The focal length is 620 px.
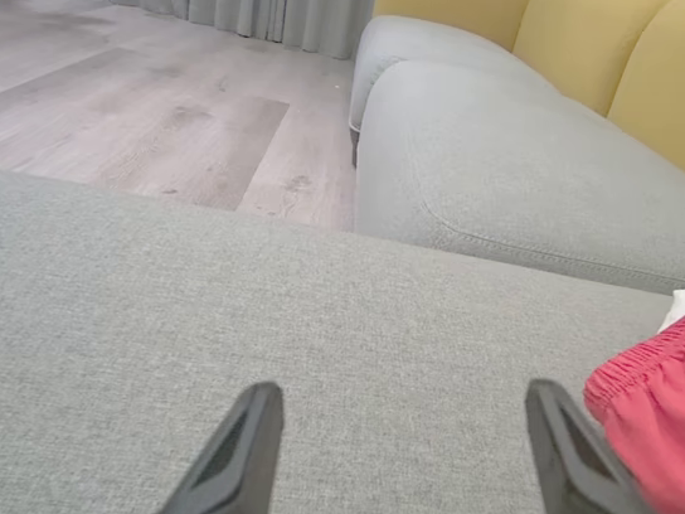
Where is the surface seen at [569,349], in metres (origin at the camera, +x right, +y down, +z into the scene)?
(0.127, 0.051, 0.331)

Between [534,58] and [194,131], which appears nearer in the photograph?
[194,131]

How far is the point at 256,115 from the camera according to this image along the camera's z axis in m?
2.180

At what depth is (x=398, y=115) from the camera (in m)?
1.094

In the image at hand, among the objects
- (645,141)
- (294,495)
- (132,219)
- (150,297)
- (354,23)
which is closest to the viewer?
(294,495)

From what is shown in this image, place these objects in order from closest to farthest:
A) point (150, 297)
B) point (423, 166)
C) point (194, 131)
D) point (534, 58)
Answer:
1. point (150, 297)
2. point (423, 166)
3. point (194, 131)
4. point (534, 58)

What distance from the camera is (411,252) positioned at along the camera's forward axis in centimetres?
44.2

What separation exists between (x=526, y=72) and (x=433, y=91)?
837mm

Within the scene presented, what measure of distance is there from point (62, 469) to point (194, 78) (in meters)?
2.395

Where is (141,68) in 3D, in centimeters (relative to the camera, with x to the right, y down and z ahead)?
(-72.9, -68.1, 244.7)

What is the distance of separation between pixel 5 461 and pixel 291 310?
0.489ft

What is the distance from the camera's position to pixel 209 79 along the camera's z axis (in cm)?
250.4

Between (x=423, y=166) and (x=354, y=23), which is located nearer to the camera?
(x=423, y=166)

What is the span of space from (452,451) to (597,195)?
1.875 feet

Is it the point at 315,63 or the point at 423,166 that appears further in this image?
the point at 315,63

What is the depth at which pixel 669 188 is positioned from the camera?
32.99 inches

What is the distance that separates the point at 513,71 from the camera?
174.8 centimetres

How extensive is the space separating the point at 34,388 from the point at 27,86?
1956 millimetres

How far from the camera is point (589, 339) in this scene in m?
0.349

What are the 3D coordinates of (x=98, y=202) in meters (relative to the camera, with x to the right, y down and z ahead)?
(-0.158, -0.034, 0.427)

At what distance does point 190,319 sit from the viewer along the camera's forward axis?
0.299 meters

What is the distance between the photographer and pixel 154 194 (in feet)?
4.629

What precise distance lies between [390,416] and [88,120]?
1728mm
